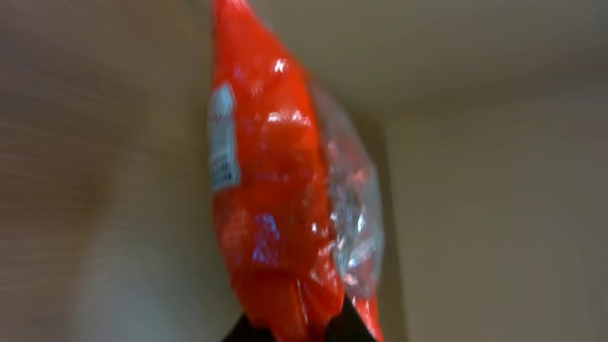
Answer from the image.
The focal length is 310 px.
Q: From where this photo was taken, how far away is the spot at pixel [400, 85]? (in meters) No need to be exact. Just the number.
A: 0.41
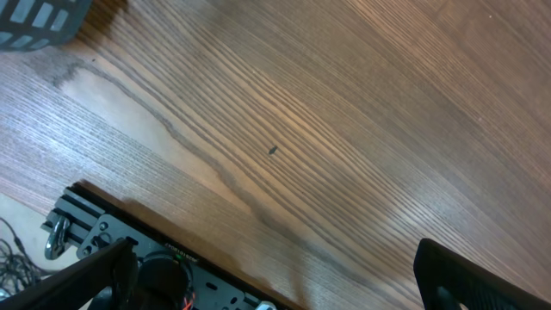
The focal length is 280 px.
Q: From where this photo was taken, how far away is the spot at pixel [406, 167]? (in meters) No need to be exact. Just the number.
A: 0.36
